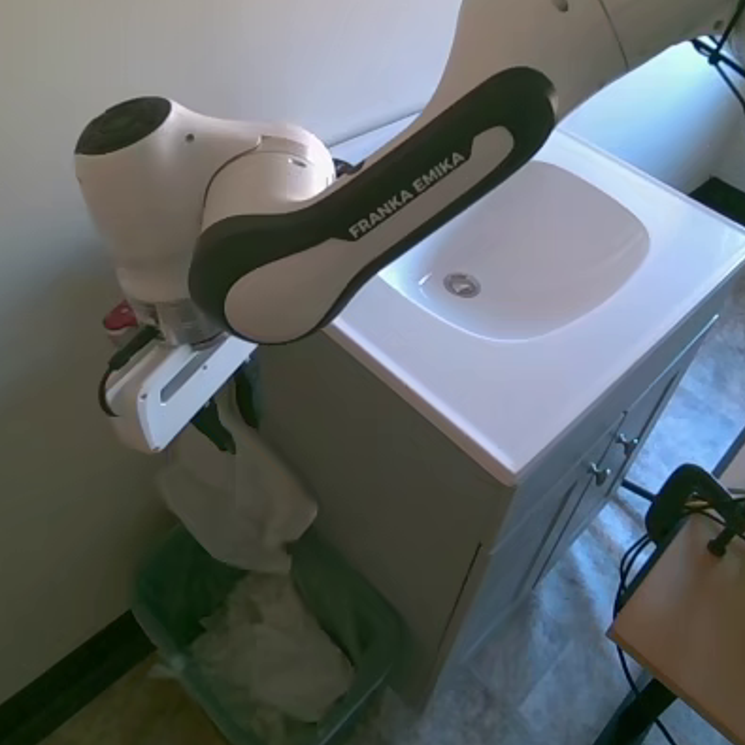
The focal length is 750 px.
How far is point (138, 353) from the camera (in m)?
0.580
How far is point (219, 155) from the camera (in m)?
0.516
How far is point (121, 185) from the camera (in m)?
0.493
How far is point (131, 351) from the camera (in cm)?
57.1
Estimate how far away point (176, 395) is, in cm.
61.1
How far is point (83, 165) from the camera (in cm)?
49.7
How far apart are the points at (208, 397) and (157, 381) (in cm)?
8.1
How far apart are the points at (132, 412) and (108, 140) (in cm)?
20.8
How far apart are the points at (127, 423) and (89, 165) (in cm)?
20.5
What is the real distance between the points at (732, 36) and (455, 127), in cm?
21.9
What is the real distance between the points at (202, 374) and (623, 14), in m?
0.425
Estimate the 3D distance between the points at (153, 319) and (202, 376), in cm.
8.1
